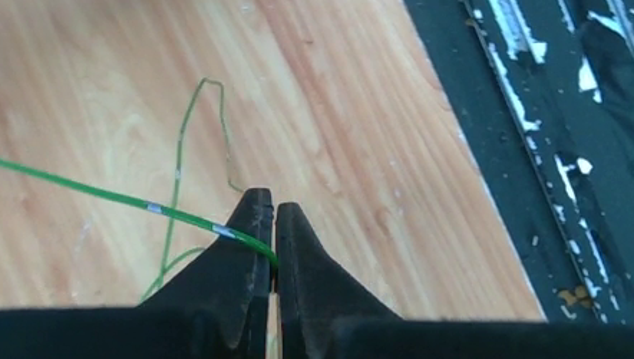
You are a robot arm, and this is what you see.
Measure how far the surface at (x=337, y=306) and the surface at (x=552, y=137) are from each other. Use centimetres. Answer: About 26.8 centimetres.
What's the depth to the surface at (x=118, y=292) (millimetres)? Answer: About 385 millimetres.
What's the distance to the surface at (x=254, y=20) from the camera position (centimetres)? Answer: About 33.5 centimetres.
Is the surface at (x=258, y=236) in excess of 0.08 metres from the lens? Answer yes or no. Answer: Yes.
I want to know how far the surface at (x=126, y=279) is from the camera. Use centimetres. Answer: About 38.2 centimetres.
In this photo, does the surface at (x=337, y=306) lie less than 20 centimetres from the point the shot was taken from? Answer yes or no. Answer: Yes.
